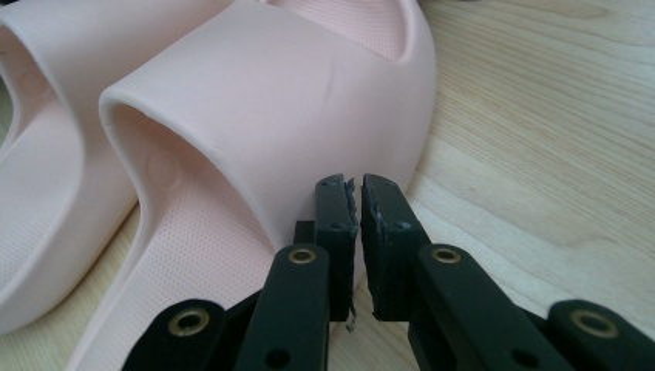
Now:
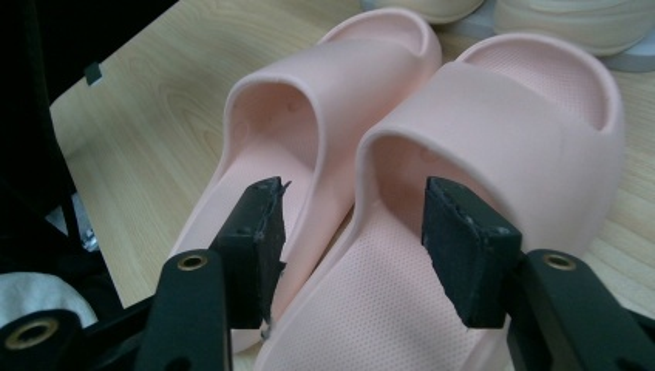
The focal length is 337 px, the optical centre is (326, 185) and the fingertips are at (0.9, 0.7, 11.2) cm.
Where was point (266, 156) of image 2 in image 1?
[63, 121]
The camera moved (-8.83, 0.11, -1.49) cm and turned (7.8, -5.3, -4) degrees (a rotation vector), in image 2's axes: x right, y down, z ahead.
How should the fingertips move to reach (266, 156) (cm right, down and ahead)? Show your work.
Same point in image 1: (63, 121)
Lens distortion: small
With the camera's turn undone = (63, 121) rotated by (-7.8, 5.3, 4) degrees = (117, 155)
Parallax in x = 117 − 266 = -149 px
Pixels from centre = 117 − 326 = -209 px
Depth = (focal length × move right − pixels from centre × move ahead) ÷ parallax = (337 × (-8.83) − (-209) × (-1.49)) ÷ (-149) = (-2975.71 − 311.41) ÷ (-149) = -3287.12 ÷ (-149) = 22.1 cm
Right of the camera = (x − centre x) × depth ÷ focal length = (266 − 326) × 22.1 ÷ 337 = -3.9 cm
Down from the camera = (y − centre y) × depth ÷ focal length = (156 − 185) × 22.1 ÷ 337 = -1.9 cm
From the fingertips = (right, down, depth) − fingertips = (-3.9, -1.9, 22.1) − (0.9, 0.7, 11.2) = (-4.8, -2.6, 10.9) cm
If I closed now, would that point be between the fingertips? no
